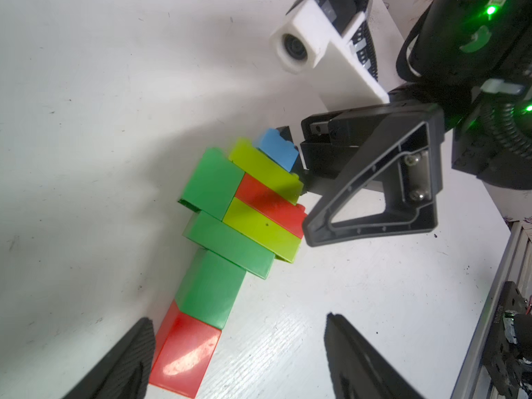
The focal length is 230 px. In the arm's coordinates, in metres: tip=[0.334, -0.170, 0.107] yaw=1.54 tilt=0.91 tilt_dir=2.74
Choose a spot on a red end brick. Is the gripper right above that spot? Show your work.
Red end brick: at (183, 351)
Going straight down, the gripper lands at: (199, 313)
Gap right in the picture ~ -0.008 m
Gap up in the picture ~ -0.020 m
Picture right, in the arm's axes = (cos(yaw), sin(yaw)) = (cos(1.54), sin(1.54)) = (0.031, 1.000)
Picture up, in the arm's axes = (-sin(yaw), cos(yaw)) = (-1.000, 0.031)
Move = gap right * picture right + gap up * picture up = -0.008 * (0.031, 1.000) + (-0.020) * (-1.000, 0.031) = (0.020, -0.009) m
Goal = tip + move = (0.334, -0.170) + (0.020, -0.009) = (0.354, -0.179) m
Length of the move = sqrt(0.020**2 + (-0.009)**2) = 0.022 m
Lined up (within 0.02 m)? 0.022 >= 0.02, so no
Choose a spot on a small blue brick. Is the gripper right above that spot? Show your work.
Small blue brick: at (276, 149)
Going straight down, the gripper lands at: (199, 313)
Gap right in the picture ~ 0.048 m
Gap up in the picture ~ 0.111 m
Picture right, in the arm's axes = (cos(yaw), sin(yaw)) = (cos(1.54), sin(1.54)) = (0.031, 1.000)
Picture up, in the arm's axes = (-sin(yaw), cos(yaw)) = (-1.000, 0.031)
Move = gap right * picture right + gap up * picture up = 0.048 * (0.031, 1.000) + 0.111 * (-1.000, 0.031) = (-0.110, 0.051) m
Goal = tip + move = (0.334, -0.170) + (-0.110, 0.051) = (0.224, -0.119) m
Length of the move = sqrt((-0.110)**2 + 0.051**2) = 0.121 m
Lined up (within 0.02 m)? 0.121 >= 0.02, so no
